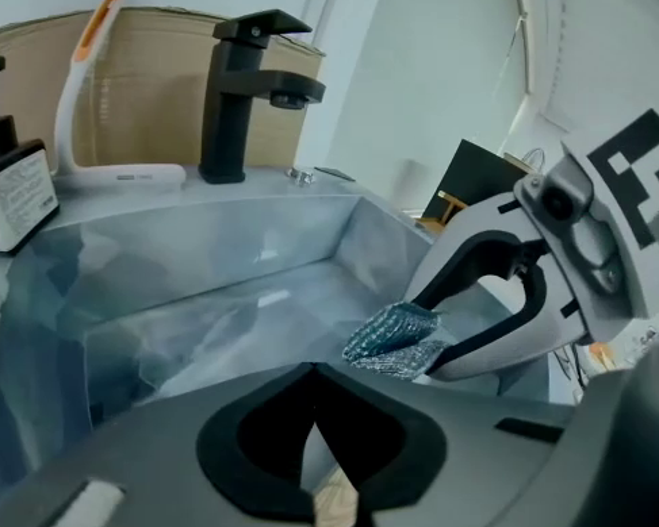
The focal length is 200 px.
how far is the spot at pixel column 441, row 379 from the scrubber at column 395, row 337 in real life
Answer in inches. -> roughly 1.7 in
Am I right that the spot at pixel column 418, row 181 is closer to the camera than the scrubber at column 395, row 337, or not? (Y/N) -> N
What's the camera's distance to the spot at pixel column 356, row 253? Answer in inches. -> The depth is 14.4 in.
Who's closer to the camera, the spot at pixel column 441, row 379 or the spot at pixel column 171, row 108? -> The spot at pixel column 441, row 379 is closest.
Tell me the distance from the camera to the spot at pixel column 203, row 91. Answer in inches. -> Its depth is about 7.4 in.
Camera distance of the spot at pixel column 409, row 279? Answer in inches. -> It's roughly 11.9 in from the lens.
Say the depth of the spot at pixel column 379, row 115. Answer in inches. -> Roughly 27.4 in from the viewpoint.
